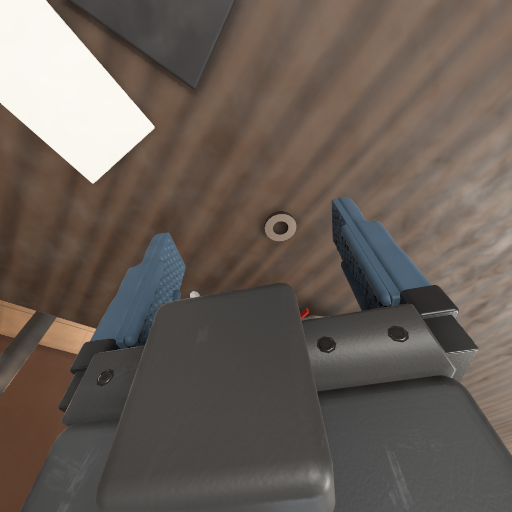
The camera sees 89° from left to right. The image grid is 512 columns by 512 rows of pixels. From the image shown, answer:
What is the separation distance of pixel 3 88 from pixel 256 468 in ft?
1.153

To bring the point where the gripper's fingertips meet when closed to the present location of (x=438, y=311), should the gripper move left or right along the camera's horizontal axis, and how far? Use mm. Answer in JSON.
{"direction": "right", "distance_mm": 56}

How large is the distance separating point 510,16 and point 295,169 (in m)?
0.213

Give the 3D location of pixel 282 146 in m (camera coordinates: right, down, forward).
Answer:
(0.028, -0.116, 0.276)

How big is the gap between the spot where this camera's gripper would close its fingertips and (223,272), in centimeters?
23.0

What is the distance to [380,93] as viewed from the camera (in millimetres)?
250

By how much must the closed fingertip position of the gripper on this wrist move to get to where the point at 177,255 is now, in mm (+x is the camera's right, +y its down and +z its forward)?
(-46, 12, 0)

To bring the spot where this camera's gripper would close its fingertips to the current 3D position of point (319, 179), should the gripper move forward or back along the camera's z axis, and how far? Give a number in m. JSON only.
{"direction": "forward", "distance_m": 0.142}

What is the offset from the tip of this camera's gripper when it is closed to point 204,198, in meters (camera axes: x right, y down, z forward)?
(-0.059, -0.056, 0.151)

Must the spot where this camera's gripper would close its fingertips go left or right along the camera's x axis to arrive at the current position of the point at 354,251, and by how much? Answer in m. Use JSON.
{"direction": "right", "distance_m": 0.043}

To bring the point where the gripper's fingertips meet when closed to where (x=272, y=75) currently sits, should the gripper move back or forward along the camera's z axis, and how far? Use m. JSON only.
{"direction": "forward", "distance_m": 0.080}

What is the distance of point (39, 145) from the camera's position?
0.874 feet

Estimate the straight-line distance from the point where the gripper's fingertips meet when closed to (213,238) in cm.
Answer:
19.4

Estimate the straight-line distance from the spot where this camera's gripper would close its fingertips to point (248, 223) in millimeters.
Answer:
177

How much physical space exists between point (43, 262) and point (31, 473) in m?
1.661

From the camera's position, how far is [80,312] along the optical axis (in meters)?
0.420

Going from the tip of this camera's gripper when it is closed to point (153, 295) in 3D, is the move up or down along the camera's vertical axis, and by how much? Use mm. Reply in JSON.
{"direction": "down", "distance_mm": 30}

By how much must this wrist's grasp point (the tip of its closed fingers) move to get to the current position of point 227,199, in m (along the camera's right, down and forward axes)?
(-0.032, -0.055, 0.153)

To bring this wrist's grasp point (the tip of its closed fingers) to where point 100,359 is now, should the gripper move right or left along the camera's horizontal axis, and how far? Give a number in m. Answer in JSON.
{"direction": "left", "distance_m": 0.044}

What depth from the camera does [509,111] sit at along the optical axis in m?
0.264
